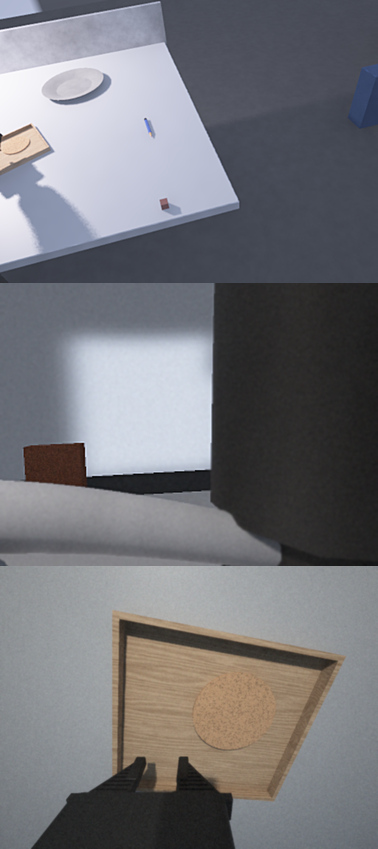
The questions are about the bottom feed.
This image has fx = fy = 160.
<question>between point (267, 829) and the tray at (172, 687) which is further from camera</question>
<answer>point (267, 829)</answer>
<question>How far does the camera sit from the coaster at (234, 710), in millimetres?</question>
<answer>166</answer>
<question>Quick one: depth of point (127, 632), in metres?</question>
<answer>0.138</answer>
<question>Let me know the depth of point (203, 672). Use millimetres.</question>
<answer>154</answer>
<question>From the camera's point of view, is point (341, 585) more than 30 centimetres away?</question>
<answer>No.</answer>
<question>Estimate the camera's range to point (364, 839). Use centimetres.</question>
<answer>27.7</answer>
